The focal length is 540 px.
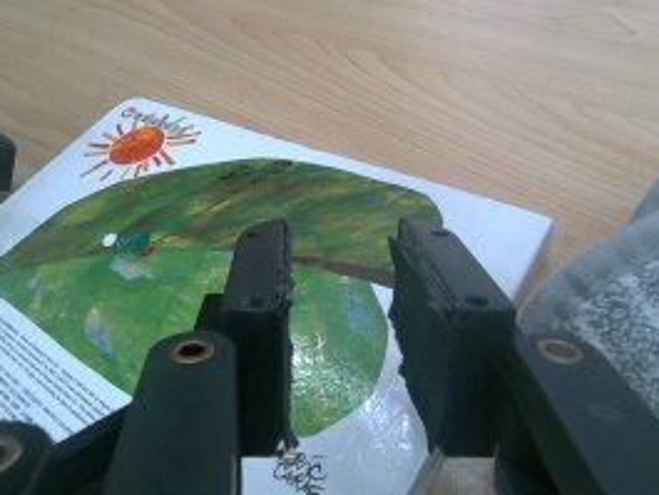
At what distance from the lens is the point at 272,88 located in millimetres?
235

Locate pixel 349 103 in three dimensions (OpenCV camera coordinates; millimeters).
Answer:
(8, -59, 219)

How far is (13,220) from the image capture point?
19.2cm

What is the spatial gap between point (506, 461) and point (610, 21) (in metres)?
0.21

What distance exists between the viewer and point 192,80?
25.0 centimetres

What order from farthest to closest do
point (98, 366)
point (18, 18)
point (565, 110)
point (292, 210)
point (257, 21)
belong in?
point (18, 18) → point (257, 21) → point (565, 110) → point (292, 210) → point (98, 366)

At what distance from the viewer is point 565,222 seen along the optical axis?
0.542 feet

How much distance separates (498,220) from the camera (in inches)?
5.89

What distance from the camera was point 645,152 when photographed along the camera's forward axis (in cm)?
17.7

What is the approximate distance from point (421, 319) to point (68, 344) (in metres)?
0.11

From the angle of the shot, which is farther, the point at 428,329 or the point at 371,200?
the point at 371,200

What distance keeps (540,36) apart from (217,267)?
166mm

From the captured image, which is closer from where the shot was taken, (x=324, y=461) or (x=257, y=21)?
(x=324, y=461)

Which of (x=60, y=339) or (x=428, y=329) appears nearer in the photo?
(x=428, y=329)

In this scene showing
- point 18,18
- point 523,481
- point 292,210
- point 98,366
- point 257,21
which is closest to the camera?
point 523,481

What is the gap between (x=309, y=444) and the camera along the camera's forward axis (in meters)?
0.12

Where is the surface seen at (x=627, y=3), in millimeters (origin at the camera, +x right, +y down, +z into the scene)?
(123, -101, 228)

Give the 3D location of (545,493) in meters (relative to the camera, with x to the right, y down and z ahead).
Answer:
(0.026, 0.030, 0.067)

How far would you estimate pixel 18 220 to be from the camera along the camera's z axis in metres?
0.19

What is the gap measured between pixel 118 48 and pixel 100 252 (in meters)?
0.16

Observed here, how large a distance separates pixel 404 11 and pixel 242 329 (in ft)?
0.74

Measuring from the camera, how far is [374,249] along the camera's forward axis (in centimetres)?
15.1

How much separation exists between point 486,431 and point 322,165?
11.5 centimetres
